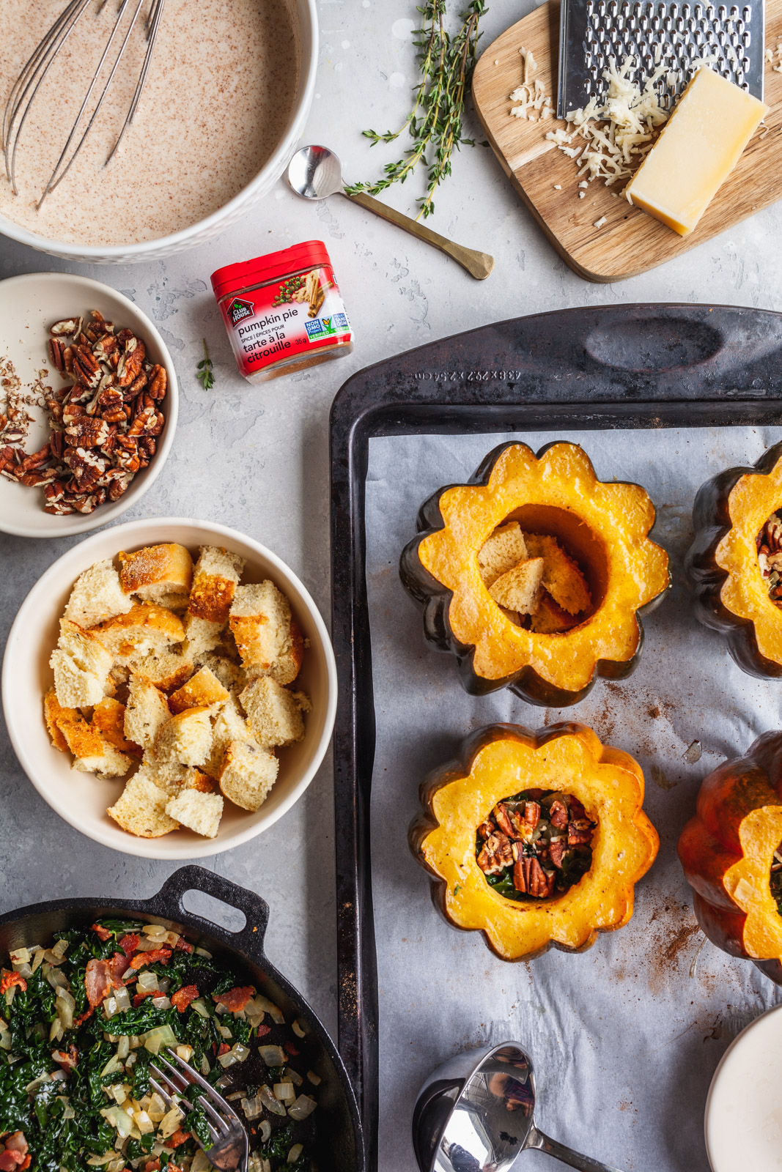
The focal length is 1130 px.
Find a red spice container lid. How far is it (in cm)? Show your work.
Position in the image: (269, 267)
Edge pixels: (212, 285), (325, 250)
Apparent size = √((325 − 212)² + (285 − 250)²) = 118 px
True size ≈ 5.9 cm
Distance = focal length × true size ÷ apparent size = 1130 × 5.9 ÷ 118 = 56.5 cm
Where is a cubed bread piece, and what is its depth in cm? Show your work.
Position in the image: (140, 631)
Edge pixels: (90, 633), (181, 624)
Apparent size = √((181 − 90)² + (633 − 624)²) = 91 px
True size ≈ 4.4 cm
Distance = focal length × true size ÷ apparent size = 1130 × 4.4 ÷ 91 = 54.6 cm
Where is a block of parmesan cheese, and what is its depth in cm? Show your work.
Position in the image: (695, 150)
Edge pixels: (656, 217), (735, 86)
Apparent size = √((735 − 656)² + (217 − 86)²) = 153 px
True size ≈ 7.8 cm
Distance = focal length × true size ÷ apparent size = 1130 × 7.8 ÷ 153 = 57.6 cm
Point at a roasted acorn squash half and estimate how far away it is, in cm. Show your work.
Position in the image: (578, 532)
Edge pixels: (482, 462), (592, 685)
Apparent size = √((592 − 482)² + (685 − 462)²) = 249 px
True size ≈ 11.5 cm
Distance = focal length × true size ÷ apparent size = 1130 × 11.5 ÷ 249 = 52.2 cm
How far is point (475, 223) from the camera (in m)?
0.604
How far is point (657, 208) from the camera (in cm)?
57.6
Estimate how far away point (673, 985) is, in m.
0.584
